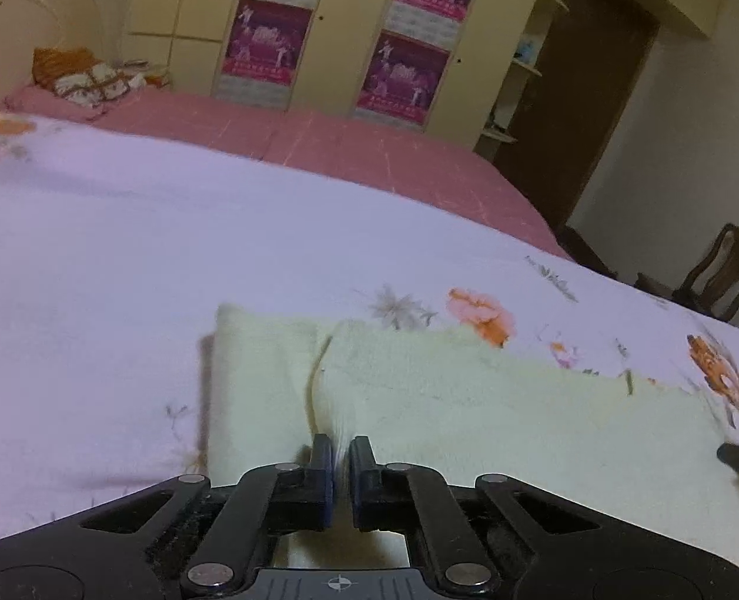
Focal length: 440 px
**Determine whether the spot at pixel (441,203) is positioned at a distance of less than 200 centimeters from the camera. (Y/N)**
Y.

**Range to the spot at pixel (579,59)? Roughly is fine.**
Around 256 centimeters.

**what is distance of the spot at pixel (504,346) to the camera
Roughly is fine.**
Around 28 centimeters.

